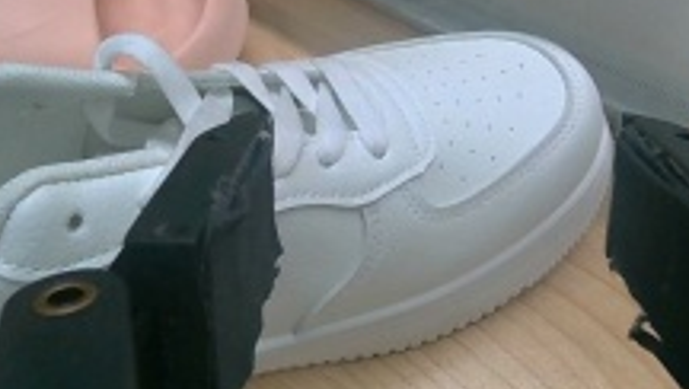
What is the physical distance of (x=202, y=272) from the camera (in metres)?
0.073

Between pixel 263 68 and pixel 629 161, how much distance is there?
131 millimetres

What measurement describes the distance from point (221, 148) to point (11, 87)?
0.106 meters

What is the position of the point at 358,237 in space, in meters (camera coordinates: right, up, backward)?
(0.004, -0.011, -0.188)

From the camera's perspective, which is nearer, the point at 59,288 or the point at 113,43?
the point at 59,288

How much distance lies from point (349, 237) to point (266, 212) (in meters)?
0.092

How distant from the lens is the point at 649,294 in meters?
0.091

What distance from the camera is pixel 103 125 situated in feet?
0.636

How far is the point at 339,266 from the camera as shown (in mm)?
190

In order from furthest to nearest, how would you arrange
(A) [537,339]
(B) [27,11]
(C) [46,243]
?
(B) [27,11] > (A) [537,339] > (C) [46,243]

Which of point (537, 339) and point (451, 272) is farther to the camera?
point (537, 339)

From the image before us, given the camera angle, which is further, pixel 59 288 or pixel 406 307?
pixel 406 307

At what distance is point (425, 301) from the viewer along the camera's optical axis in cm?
20.9

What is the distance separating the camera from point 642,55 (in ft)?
0.989

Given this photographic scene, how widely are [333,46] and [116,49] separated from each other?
0.519 ft

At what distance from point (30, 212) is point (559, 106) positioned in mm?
152

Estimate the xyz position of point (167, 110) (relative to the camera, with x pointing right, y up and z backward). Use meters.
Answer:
(-0.047, 0.023, -0.187)

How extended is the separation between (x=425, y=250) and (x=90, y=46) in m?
0.154

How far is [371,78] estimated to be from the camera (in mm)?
209

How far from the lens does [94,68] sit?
18.4 centimetres

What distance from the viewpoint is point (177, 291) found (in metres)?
0.073

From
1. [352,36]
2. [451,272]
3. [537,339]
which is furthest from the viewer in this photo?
[352,36]

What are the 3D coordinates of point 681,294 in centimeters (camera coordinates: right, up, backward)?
(4.1, -1.2, -8.3)
